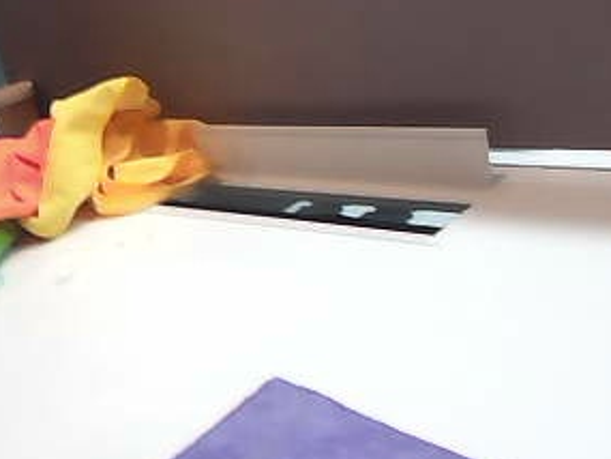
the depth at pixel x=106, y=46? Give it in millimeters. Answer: 1153 millimeters
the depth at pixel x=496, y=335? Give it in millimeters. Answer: 656 millimeters
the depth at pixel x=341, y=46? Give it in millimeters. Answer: 932 millimeters
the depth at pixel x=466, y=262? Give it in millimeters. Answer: 758 millimeters
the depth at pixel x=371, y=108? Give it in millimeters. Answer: 950 millimeters
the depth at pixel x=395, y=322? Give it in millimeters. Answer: 699 millimeters
